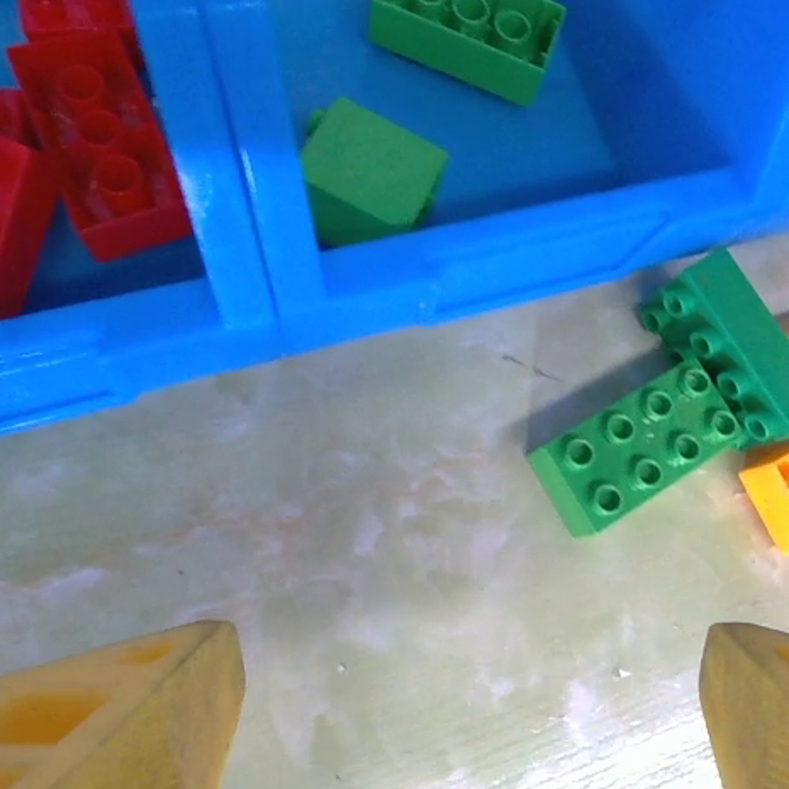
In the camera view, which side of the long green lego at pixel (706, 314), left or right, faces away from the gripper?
Right

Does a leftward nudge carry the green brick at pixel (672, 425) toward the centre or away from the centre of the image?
Toward the centre

